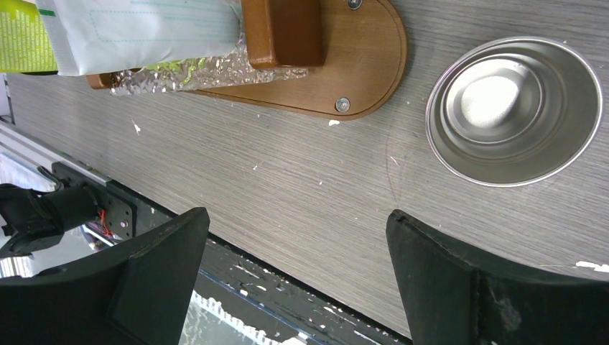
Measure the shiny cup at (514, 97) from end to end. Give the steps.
Actual size ≈ 7.6 cm
Opposite edges: (514, 37), (514, 185)
Size in pixels = 185 - 37 = 148 px
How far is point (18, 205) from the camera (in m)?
0.395
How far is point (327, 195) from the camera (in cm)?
31.8
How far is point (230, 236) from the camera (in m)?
0.400
